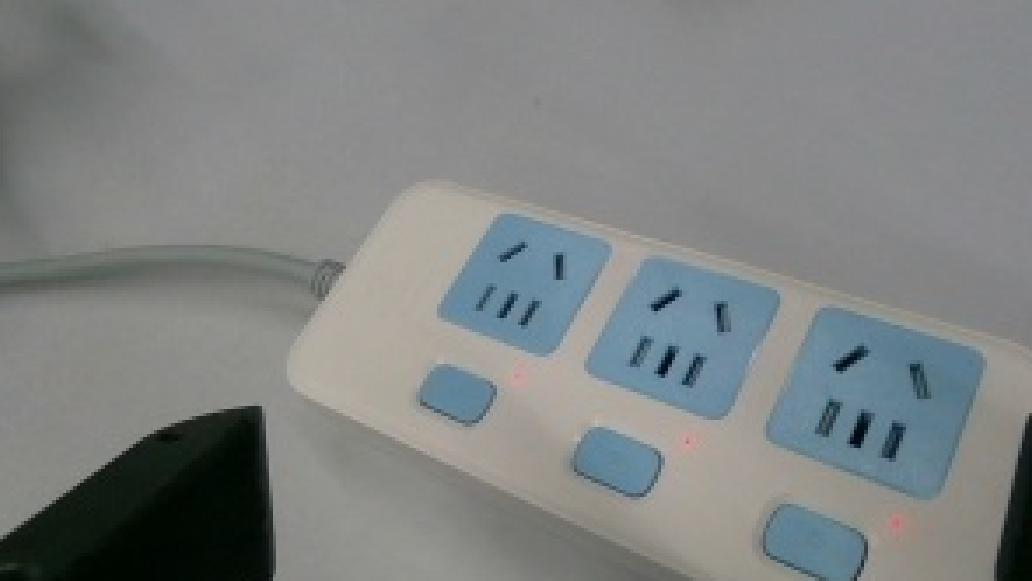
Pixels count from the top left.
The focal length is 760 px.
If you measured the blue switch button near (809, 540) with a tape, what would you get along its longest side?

around 0.7 inches

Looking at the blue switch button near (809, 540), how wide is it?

around 0.4 inches

